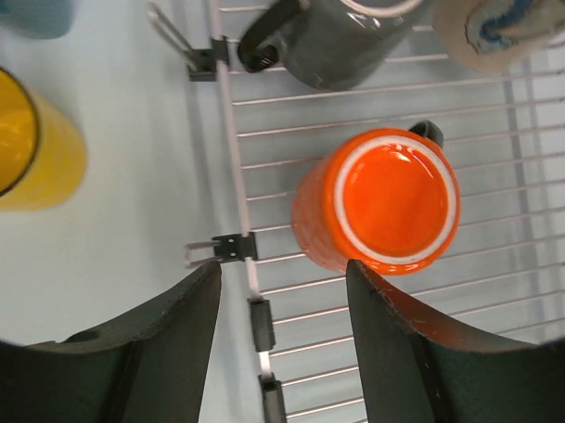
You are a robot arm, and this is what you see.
- If a pan meant to centre the tall beige mug went the wrong way, which edge of the view would the tall beige mug drift toward, right or left?
Options: left | right
- right
- Moving from the tall beige mug to the dark grey cup at pixel (330, 42), does the horizontal pixel coordinate increase?
Options: no | yes
- no
- To crop away whatever lies beyond the dark grey cup at pixel (330, 42), on the side opposite the yellow cup at pixel (35, 147), which edge of the image would you trim, left or right?
Options: left | right
- right
- Sweeping a ruler's edge top-to-bottom across the picture, which object does it meet first, the yellow cup at pixel (35, 147) or the dark grey cup at pixel (330, 42)?
Options: the dark grey cup | the yellow cup
- the dark grey cup
- If objects were handed over in order from the top of the image to the bottom, which of the tall beige mug or the yellow cup at pixel (35, 147) would be handed over first?
Options: the yellow cup | the tall beige mug
- the tall beige mug
